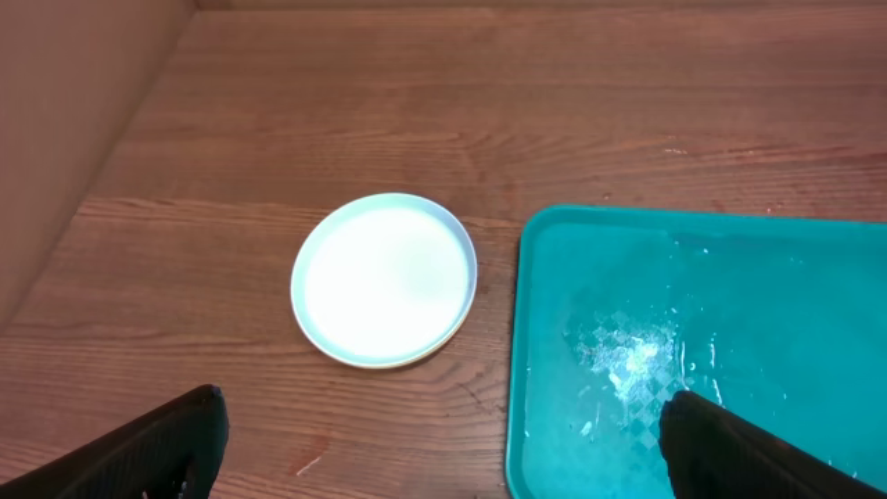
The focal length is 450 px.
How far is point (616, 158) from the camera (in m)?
0.523
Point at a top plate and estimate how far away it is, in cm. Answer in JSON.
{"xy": [385, 277], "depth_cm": 46.4}
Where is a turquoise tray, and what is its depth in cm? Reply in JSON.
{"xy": [832, 290], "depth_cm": 42.1}
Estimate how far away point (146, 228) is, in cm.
53.8
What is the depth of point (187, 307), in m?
0.482
